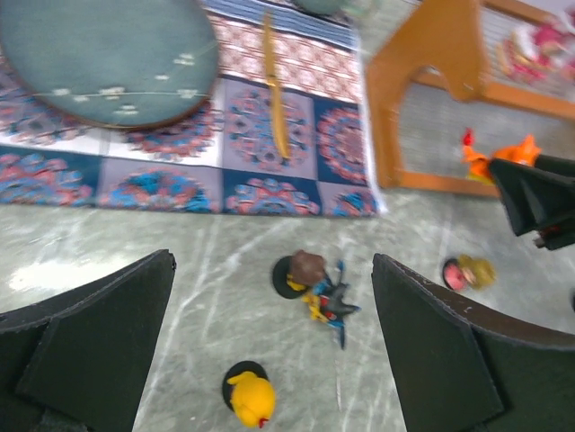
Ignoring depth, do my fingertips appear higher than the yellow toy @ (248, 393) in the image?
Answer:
yes
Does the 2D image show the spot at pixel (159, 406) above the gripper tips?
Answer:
no
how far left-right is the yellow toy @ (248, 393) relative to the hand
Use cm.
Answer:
2.5 to the left
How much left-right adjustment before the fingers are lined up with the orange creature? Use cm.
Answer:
23.8 to the right
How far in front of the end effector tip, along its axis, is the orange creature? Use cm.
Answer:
18.9
